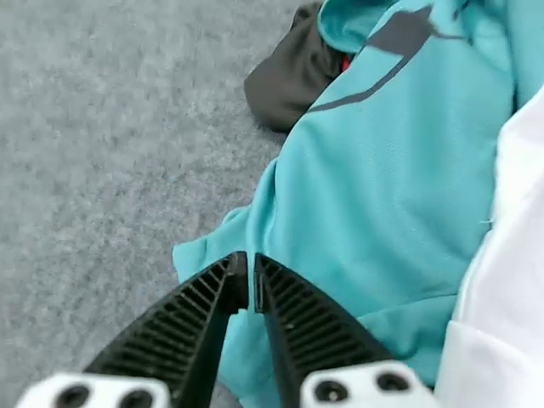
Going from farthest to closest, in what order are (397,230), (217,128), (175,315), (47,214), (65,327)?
(217,128), (47,214), (65,327), (397,230), (175,315)

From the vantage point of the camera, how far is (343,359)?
0.084m

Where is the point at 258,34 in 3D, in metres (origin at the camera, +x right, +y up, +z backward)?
(-0.002, 0.120, -0.282)

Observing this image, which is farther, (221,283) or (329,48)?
(329,48)

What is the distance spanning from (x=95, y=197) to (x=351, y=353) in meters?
0.170

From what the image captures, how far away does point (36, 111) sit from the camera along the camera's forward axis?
236mm

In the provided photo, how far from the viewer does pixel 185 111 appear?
243 mm

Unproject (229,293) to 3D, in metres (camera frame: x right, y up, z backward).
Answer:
(-0.010, -0.029, -0.118)

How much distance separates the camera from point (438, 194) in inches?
5.54

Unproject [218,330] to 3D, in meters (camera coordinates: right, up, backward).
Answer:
(-0.012, -0.036, -0.106)

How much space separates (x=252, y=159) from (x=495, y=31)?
13.2 cm

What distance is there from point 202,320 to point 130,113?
0.175 metres

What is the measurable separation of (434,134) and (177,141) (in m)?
0.145

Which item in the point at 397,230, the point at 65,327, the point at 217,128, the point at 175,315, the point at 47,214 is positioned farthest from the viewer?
the point at 217,128

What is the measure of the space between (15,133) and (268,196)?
0.166 metres

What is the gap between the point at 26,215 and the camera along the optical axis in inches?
7.98

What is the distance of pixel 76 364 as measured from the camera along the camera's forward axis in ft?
0.563

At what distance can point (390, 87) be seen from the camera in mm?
155

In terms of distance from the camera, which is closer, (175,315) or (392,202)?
(175,315)

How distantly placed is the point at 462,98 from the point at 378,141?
34mm

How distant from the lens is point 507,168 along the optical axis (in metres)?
0.137

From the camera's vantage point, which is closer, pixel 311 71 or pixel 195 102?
pixel 311 71

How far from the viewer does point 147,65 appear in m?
0.261
